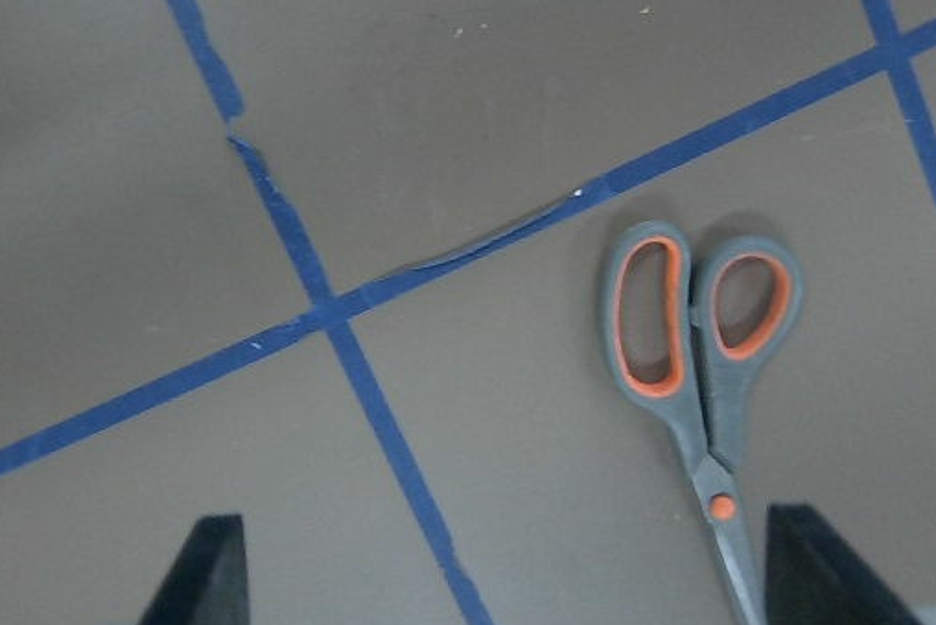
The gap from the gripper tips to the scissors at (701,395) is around 201 millimetres.
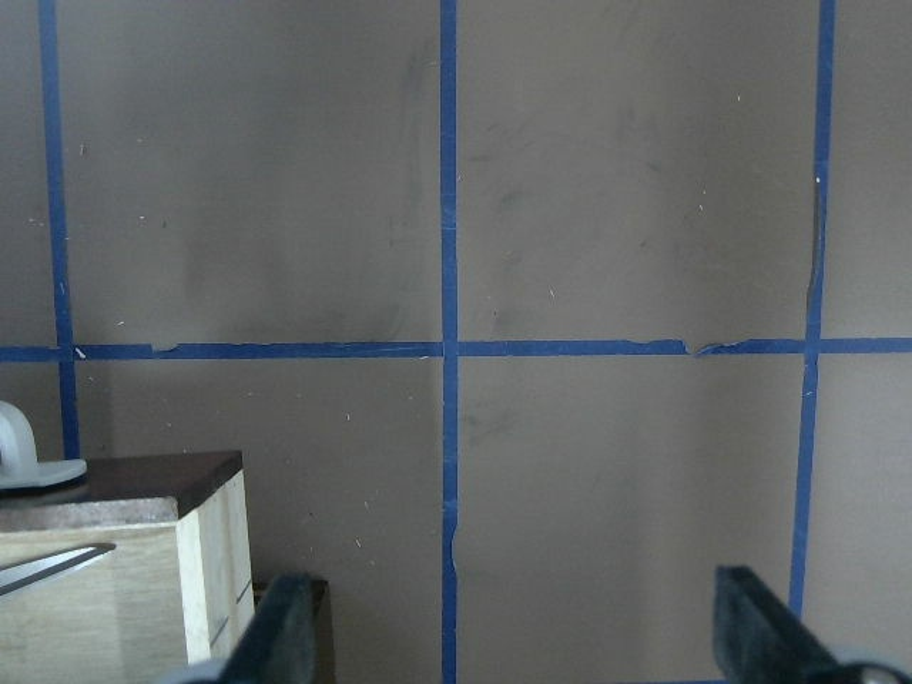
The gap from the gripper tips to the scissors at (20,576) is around 256 millimetres.
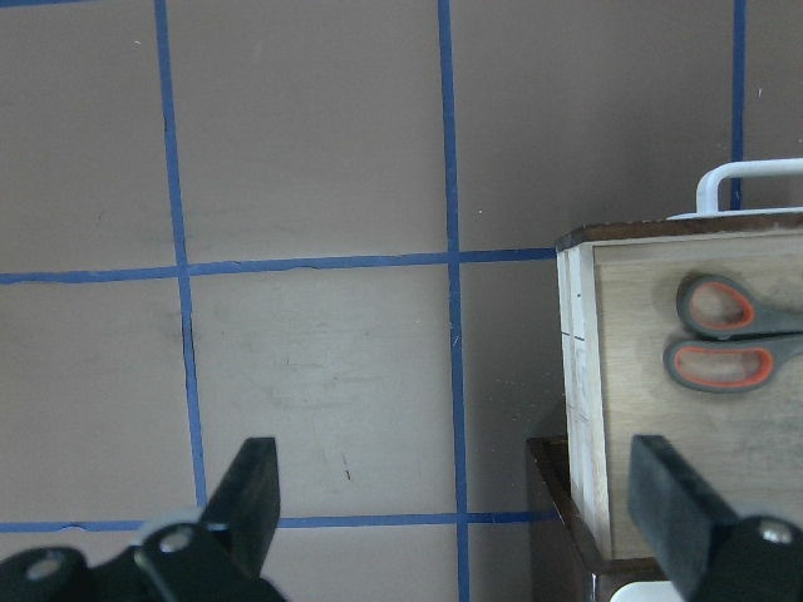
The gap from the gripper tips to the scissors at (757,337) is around 310 millimetres.
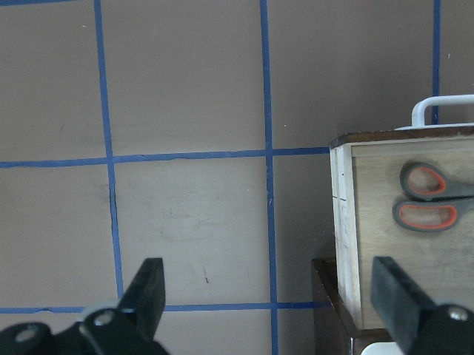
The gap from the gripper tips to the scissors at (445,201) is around 308 millimetres.
